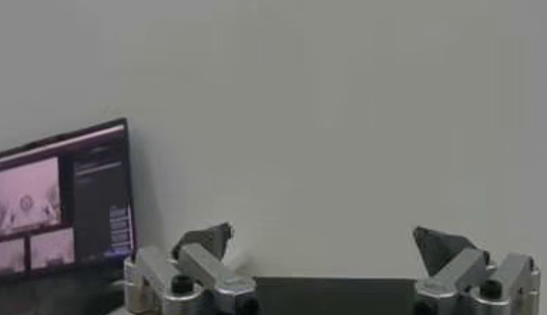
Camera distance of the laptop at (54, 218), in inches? Looks like 36.0in.
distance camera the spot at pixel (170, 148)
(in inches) Close to 33.8in.
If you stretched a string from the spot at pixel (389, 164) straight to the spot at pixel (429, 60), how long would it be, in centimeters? Approximately 16.9cm.
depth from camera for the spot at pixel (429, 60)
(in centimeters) Its depth is about 68.8cm.
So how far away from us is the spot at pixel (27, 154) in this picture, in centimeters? 95.2cm or so.
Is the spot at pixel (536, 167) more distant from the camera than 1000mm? No
